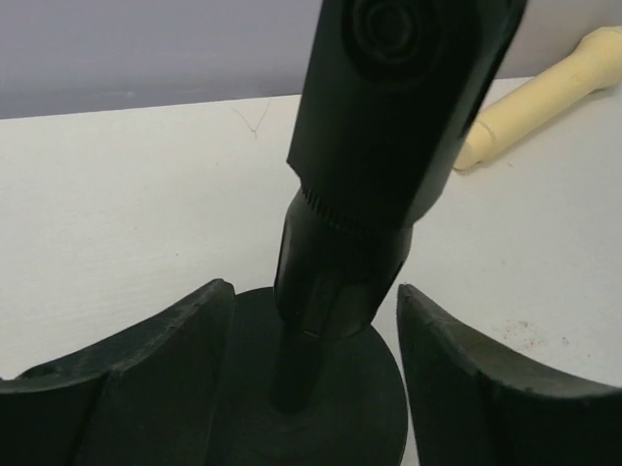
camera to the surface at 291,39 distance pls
0.294 m
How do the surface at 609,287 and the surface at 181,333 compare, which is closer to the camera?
the surface at 181,333
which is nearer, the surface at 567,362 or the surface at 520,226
the surface at 567,362
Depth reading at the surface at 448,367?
0.083 m
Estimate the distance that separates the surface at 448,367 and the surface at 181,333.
0.059 m
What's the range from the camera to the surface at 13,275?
0.213 m
